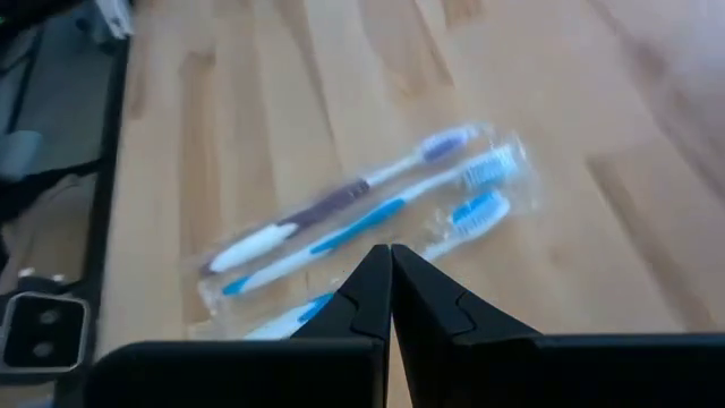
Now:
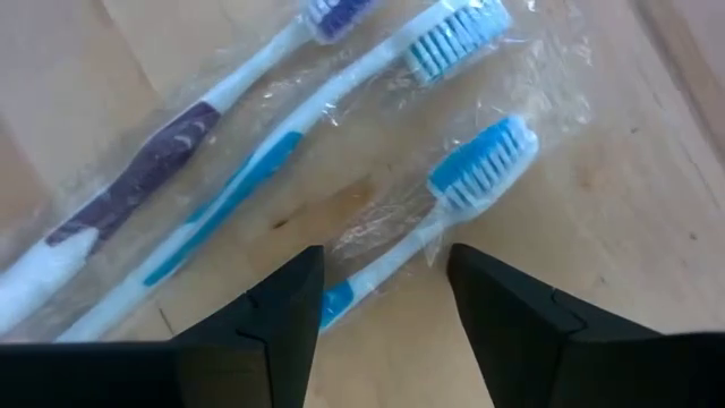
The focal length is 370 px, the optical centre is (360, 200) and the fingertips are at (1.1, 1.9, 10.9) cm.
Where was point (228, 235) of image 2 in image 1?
[355, 241]
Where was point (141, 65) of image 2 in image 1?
[341, 162]
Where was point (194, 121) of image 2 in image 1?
[357, 187]
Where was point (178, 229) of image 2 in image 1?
[334, 231]
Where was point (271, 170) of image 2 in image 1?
[385, 214]
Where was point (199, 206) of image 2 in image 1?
[348, 222]
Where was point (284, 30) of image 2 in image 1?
[409, 157]
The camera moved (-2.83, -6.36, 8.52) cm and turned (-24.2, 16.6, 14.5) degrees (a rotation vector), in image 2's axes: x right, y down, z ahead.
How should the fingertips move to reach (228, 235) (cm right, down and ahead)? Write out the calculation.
In image 1: (355, 241)
Lens distortion: small
Corrected for the turn = (355, 241) rotated by (24.2, -16.6, -14.5) degrees = (231, 94)
Disparity in y = 94 - 235 = -141 px
Pixels from centre = 94 - 200 = -106 px
Depth = (focal length * move down - pixels from centre * move ahead) / disparity = (370 * (-6.36) - (-106) * 8.52) / (-141) = (-2353.2 - (-903.12)) / (-141) = -1450.08 / (-141) = 10.3 cm
Right of the camera = (x - centre x) * depth / focal length = (228 - 360) * 10.3 / 370 = -3.7 cm
Down from the camera = (y - centre y) * depth / focal length = (235 - 200) * 10.3 / 370 = 1.0 cm
From the fingertips = (right, down, depth) - fingertips = (-3.7, 1.0, 10.3) - (1.1, 1.9, 10.9) = (-4.8, -0.9, -0.6) cm
Between the fingers? maybe
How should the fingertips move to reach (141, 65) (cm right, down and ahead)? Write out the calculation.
In image 1: (341, 162)
Lens distortion: small
Corrected for the turn = (341, 162) rotated by (24.2, -16.6, -14.5) degrees = (182, 1)
Disparity in y = 1 - 65 = -64 px
Pixels from centre = 1 - 200 = -199 px
Depth = (focal length * move down - pixels from centre * move ahead) / disparity = (370 * (-6.36) - (-199) * 8.52) / (-64) = (-2353.2 - (-1695.48)) / (-64) = -657.72 / (-64) = 10.3 cm
Right of the camera = (x - centre x) * depth / focal length = (141 - 360) * 10.3 / 370 = -6.1 cm
Down from the camera = (y - centre y) * depth / focal length = (65 - 200) * 10.3 / 370 = -3.8 cm
From the fingertips = (right, down, depth) - fingertips = (-6.1, -3.8, 10.3) - (1.1, 1.9, 10.9) = (-7.2, -5.7, -0.6) cm
Between the fingers? no
